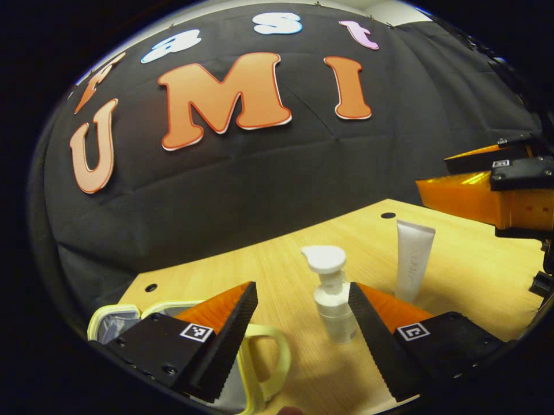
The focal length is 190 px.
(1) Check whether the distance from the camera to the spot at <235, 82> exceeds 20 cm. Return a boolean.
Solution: true
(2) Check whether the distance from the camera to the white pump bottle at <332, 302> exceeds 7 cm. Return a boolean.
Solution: true
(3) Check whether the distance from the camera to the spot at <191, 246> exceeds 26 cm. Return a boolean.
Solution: true
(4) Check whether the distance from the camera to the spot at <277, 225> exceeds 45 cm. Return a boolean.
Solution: true
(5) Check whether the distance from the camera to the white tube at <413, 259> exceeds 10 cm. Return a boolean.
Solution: true
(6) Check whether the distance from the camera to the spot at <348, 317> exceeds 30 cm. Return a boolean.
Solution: false
